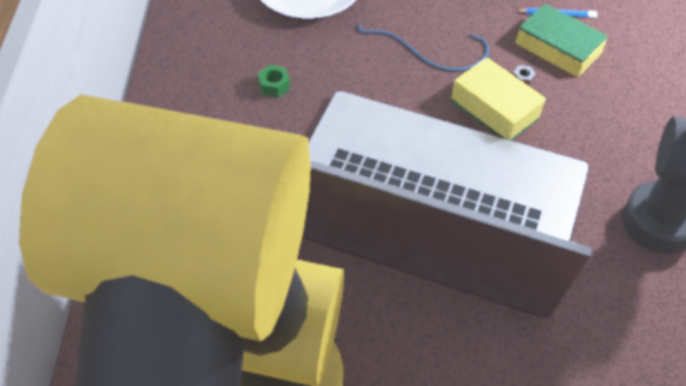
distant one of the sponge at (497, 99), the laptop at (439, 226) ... the sponge
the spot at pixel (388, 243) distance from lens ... 864 millimetres
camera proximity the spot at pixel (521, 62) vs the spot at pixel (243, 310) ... the spot at pixel (243, 310)
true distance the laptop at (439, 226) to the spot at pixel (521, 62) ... 463 millimetres
